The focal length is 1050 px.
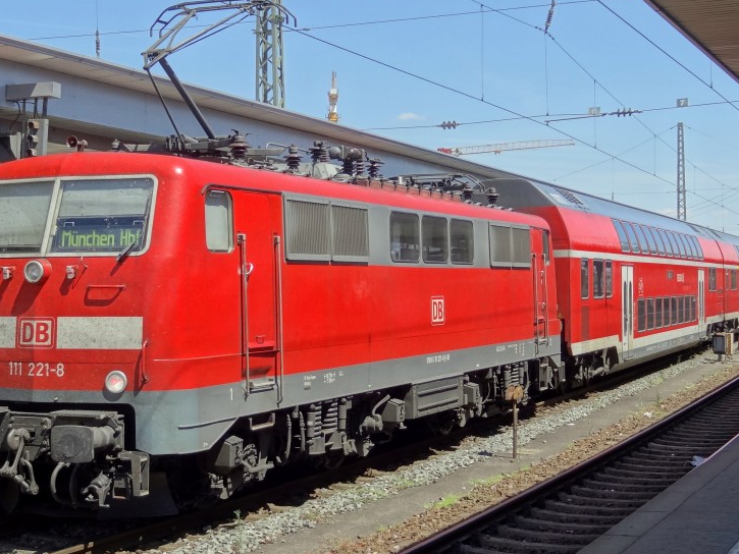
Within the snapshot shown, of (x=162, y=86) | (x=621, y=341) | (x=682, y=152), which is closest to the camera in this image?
(x=162, y=86)

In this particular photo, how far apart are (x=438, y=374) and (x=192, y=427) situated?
5.29 m

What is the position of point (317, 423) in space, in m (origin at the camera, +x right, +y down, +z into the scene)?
(-0.54, 1.53, 10.94)

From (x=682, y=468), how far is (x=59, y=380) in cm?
810

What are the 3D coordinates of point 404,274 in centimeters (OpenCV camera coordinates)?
(41, -3, 1251)

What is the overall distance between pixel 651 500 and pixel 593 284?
35.4 ft

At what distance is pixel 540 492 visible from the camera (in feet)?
36.4

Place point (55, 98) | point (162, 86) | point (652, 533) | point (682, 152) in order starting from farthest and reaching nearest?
point (682, 152)
point (162, 86)
point (55, 98)
point (652, 533)

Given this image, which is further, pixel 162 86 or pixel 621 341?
pixel 621 341

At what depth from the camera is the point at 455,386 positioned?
14115mm

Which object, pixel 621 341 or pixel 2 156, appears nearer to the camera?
pixel 2 156

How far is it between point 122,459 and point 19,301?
1.77m

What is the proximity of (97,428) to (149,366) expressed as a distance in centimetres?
65

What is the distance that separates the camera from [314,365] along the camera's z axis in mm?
10658

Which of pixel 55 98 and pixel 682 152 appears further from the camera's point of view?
pixel 682 152

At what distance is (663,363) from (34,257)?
23.0m

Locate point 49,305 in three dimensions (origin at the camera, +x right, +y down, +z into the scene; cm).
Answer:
(-279, 24, 909)

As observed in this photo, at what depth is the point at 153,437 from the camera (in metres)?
8.67

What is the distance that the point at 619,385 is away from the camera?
2348 centimetres

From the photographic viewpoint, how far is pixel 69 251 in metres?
9.20

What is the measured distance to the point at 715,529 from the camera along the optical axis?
8553mm

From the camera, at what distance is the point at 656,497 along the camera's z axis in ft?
33.4

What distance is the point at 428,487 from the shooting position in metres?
12.3
